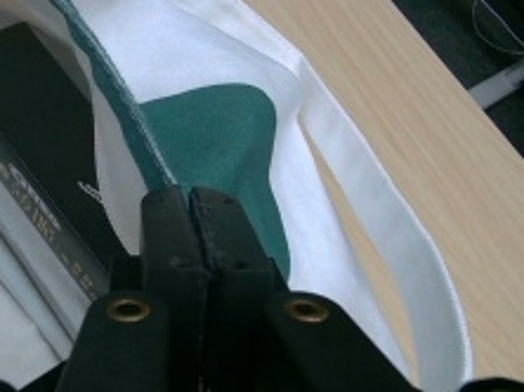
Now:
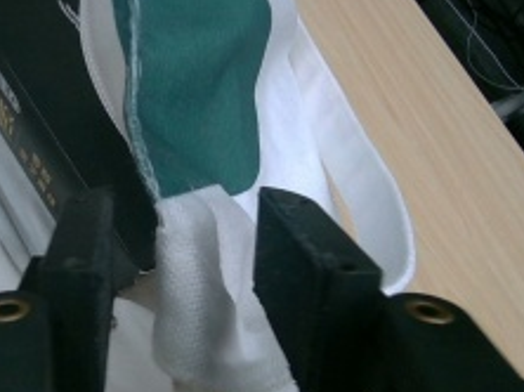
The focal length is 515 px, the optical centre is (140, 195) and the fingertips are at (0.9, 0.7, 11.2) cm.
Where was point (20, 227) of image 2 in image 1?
[67, 324]
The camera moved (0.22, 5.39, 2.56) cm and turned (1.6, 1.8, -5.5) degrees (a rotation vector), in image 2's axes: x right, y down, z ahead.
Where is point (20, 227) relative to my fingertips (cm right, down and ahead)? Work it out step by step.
Match in image 1: (67, 324)
Lens distortion: small
Corrected for the turn = (67, 324) rotated by (-1.6, -1.8, 5.5) degrees = (37, 332)
Disparity in y = 332 - 227 = 105 px
Pixels from centre = 332 - 195 = 137 px
Depth = (focal length × move down - pixels from centre × move ahead) / disparity = (515 × 5.39 - 137 × 2.56) / 105 = (2775.85 - 350.72) / 105 = 2425.13 / 105 = 23.1 cm
Right of the camera = (x - centre x) × depth / focal length = (20 - 140) × 23.1 / 515 = -5.4 cm
Down from the camera = (y - centre y) × depth / focal length = (227 - 195) × 23.1 / 515 = 1.4 cm
From the fingertips = (right, down, depth) - fingertips = (-5.4, 1.4, 23.1) - (0.9, 0.7, 11.2) = (-6.3, 0.7, 11.9) cm
Between the fingers? no
